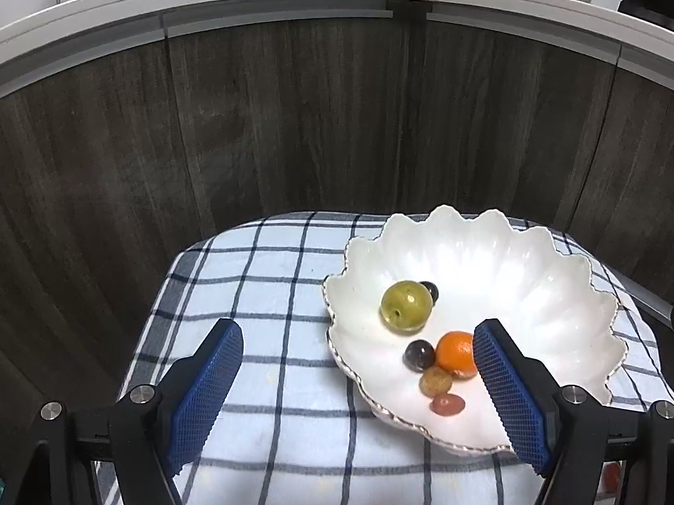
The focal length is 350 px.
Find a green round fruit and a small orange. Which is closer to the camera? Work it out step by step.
Green round fruit: pixel (406, 304), depth ≈ 31.5 cm
Small orange: pixel (455, 352), depth ≈ 27.5 cm
Comparison: 27.5 < 31.5
Closer: small orange
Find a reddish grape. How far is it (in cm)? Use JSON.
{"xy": [447, 405], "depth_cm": 25.6}
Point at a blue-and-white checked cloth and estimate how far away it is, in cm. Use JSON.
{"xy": [258, 276], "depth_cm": 39.8}
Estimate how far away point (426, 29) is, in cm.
56.7
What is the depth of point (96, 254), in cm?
38.4
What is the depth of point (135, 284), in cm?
44.8
